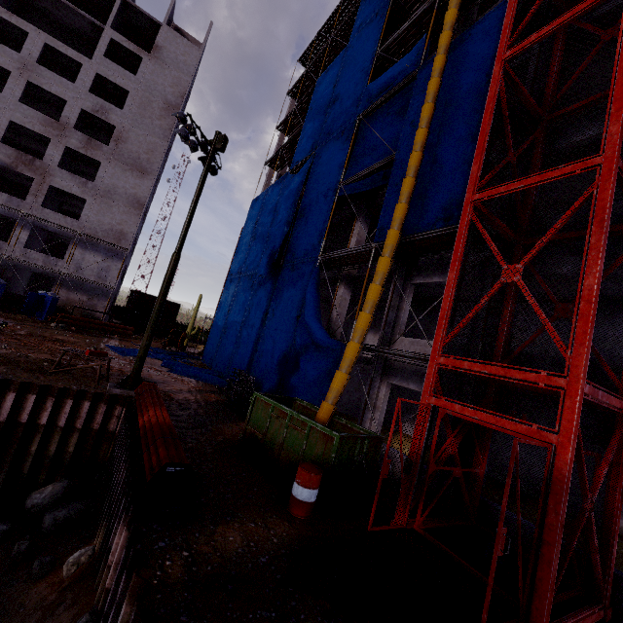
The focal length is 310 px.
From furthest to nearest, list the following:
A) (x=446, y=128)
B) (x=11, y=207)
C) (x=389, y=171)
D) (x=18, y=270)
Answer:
1. (x=18, y=270)
2. (x=11, y=207)
3. (x=389, y=171)
4. (x=446, y=128)

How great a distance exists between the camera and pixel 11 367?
11.1 m

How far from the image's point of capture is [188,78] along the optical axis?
34219 mm

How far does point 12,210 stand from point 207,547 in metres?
35.2

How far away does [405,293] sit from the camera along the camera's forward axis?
494 inches

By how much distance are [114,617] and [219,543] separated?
1496 millimetres

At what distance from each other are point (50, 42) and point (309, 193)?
30561 mm

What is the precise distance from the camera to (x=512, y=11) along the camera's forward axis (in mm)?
8273

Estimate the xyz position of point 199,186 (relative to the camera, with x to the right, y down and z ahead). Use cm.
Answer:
(-476, -530, 1319)

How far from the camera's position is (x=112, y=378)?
1349 cm

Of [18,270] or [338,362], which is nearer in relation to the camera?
[338,362]

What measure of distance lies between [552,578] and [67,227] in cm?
3617

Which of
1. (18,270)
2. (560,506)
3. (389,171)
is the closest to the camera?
(560,506)

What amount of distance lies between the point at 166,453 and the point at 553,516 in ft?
21.4

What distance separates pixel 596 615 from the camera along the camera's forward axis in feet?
17.8

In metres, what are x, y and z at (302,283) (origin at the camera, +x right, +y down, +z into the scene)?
(-0.48, -1.43, 16.09)

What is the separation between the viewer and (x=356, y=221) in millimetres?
16859

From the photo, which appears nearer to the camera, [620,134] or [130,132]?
[620,134]

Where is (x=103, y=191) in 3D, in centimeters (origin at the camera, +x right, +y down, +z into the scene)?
(-2038, -1179, 3055)

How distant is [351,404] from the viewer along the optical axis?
19.0 m

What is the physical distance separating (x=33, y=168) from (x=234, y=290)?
21.5 m

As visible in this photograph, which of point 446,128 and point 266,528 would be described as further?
point 446,128

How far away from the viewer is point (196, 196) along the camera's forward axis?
1313 centimetres
